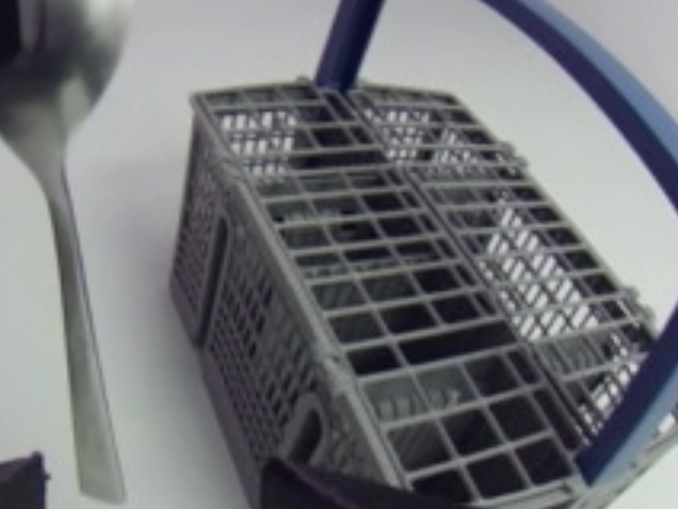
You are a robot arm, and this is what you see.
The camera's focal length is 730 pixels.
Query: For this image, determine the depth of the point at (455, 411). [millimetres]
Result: Approximately 219 millimetres
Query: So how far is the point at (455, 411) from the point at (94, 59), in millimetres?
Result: Approximately 165 millimetres
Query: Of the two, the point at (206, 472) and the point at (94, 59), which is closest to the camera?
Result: The point at (94, 59)
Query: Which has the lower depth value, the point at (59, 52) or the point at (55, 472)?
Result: The point at (59, 52)
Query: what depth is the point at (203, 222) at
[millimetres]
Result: Approximately 313 millimetres
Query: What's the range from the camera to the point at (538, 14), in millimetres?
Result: Approximately 215 millimetres
